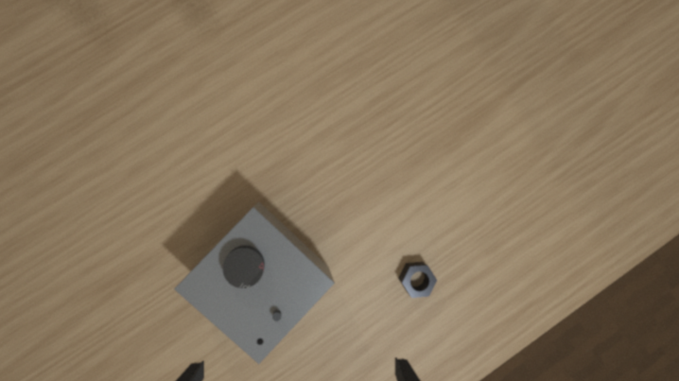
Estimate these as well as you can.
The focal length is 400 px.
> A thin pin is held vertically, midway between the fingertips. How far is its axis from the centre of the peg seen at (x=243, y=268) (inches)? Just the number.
1.8
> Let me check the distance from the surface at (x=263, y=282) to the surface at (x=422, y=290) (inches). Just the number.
6.5
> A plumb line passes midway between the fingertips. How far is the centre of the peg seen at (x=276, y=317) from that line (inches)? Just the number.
2.5
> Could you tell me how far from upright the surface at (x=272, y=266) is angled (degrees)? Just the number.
90
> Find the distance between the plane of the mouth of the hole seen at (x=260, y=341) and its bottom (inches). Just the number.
0.4
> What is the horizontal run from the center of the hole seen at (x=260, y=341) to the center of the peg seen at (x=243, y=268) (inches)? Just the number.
2.7
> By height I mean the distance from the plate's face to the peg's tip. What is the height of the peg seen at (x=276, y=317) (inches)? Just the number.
0.3
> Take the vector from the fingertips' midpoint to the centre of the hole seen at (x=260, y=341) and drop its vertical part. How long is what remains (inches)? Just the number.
3.5
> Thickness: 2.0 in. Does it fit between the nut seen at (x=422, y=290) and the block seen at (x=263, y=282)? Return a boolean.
True
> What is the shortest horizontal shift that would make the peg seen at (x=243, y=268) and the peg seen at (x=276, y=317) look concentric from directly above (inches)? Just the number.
2.0
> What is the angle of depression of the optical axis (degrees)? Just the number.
82
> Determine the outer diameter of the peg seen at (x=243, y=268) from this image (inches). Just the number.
1.3
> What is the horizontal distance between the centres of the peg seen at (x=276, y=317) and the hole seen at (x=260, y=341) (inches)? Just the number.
1.1
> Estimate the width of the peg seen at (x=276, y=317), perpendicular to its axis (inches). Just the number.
0.3
